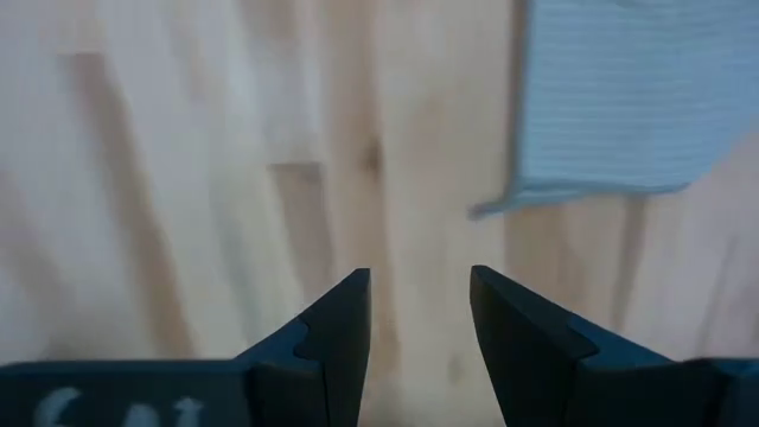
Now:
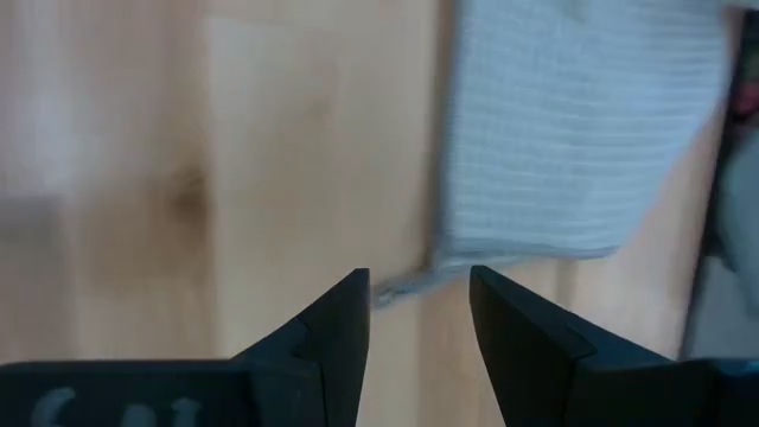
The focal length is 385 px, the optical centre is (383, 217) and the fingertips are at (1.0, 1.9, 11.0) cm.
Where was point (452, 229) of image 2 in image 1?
[523, 172]
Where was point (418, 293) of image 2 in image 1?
[503, 212]
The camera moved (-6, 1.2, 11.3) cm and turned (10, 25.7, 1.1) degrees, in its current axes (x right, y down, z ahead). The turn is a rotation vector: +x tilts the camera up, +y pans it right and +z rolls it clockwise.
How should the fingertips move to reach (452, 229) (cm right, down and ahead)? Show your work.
In image 1: (523, 172)
Lens distortion: small
Corrected for the turn = (523, 172) rotated by (-10, -25.7, -1.1) degrees = (344, 240)
Disparity in x = 344 - 452 = -108 px
Pixels from centre = 344 - 383 = -39 px
Depth = (focal length · move right - pixels from centre · move ahead) / disparity = (385 · (-6) - (-39) · 11.3) / (-108) = (-2310 - (-440.7)) / (-108) = -1869.3 / (-108) = 17.3 cm
Right of the camera = (x - centre x) · depth / focal length = (452 - 383) · 17.3 / 385 = 3.1 cm
Down from the camera = (y - centre y) · depth / focal length = (229 - 217) · 17.3 / 385 = 0.5 cm
From the fingertips = (right, down, depth) - fingertips = (3.1, 0.5, 17.3) - (1.0, 1.9, 11.0) = (2.1, -1.4, 6.3) cm
Between the fingers? no
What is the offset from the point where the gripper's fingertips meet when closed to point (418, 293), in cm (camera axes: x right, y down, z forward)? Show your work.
In image 1: (503, 212)
Lens distortion: small
Corrected for the turn = (503, 212) rotated by (-10, -25.7, -1.1) degrees = (327, 279)
Disparity in x = 327 - 418 = -91 px
Pixels from centre = 327 - 383 = -56 px
Depth = (focal length · move right - pixels from centre · move ahead) / disparity = (385 · (-6) - (-56) · 11.3) / (-91) = (-2310 - (-632.8)) / (-91) = -1677.2 / (-91) = 18.4 cm
Right of the camera = (x - centre x) · depth / focal length = (418 - 383) · 18.4 / 385 = 1.7 cm
Down from the camera = (y - centre y) · depth / focal length = (293 - 217) · 18.4 / 385 = 3.6 cm
From the fingertips = (right, down, depth) - fingertips = (1.7, 3.6, 18.4) - (1.0, 1.9, 11.0) = (0.7, 1.7, 7.4) cm
Between the fingers? no
